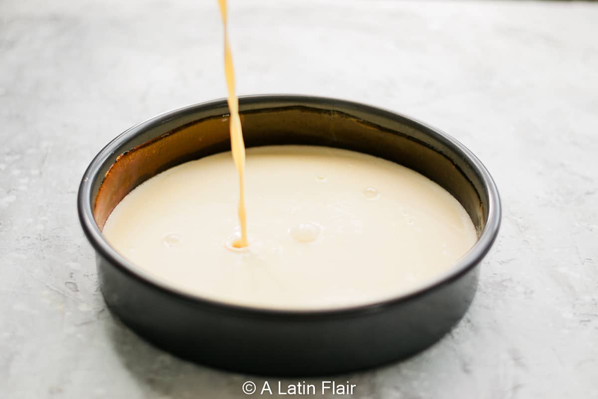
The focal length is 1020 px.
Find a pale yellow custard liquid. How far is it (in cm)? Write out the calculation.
Location: (292, 229)
Endpoints: (103, 229), (474, 229)
Apparent size = 474 − 103 = 371 px
Physical size ≈ 22.8 cm
Distance from the camera = focal length × physical size / apparent size = 1020 × 22.8 / 371 = 62.7 cm
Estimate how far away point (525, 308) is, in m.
0.59
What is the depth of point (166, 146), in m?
0.67
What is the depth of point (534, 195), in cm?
71.0
